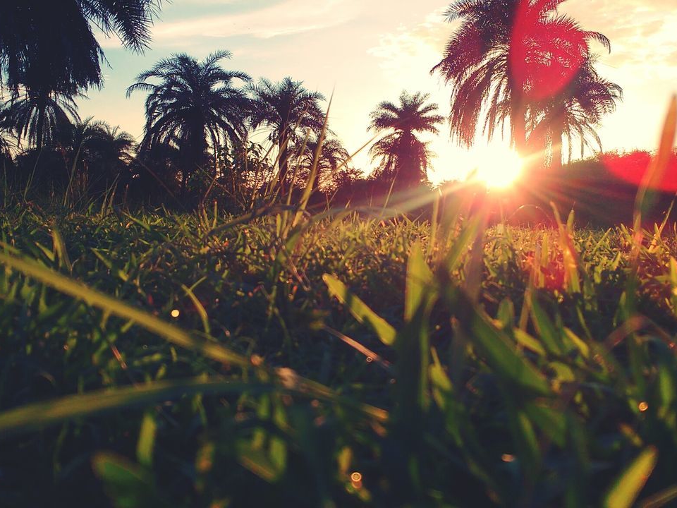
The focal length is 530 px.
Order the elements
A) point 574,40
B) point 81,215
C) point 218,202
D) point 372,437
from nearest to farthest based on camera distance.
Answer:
point 372,437
point 81,215
point 218,202
point 574,40

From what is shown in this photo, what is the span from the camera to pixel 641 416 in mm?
723

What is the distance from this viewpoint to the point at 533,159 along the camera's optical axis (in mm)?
20322

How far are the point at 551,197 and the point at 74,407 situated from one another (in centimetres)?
1879

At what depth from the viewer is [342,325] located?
1311 millimetres

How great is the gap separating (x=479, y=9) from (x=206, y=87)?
48.2 ft

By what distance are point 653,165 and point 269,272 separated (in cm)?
101

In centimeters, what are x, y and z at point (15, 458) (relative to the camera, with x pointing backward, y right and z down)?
(-76, -46, 29)

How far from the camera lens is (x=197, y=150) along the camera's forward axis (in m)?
28.6

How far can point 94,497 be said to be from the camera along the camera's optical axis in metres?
0.68

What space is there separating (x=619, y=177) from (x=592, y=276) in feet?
62.7

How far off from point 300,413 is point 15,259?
0.39m

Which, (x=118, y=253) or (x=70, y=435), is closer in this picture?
(x=70, y=435)

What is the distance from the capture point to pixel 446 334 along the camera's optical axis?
131 centimetres

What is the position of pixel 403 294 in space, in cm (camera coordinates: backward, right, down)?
(-148, 18, 11)

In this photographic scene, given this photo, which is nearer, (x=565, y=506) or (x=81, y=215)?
(x=565, y=506)

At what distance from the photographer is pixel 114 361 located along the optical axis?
35.3 inches

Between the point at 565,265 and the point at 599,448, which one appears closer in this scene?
the point at 599,448

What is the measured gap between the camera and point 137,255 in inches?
76.0

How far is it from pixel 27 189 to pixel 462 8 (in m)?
21.4

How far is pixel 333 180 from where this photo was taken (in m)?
2.90

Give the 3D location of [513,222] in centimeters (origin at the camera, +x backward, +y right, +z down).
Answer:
(-423, 140, -25)

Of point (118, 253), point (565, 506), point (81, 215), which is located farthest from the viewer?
point (81, 215)
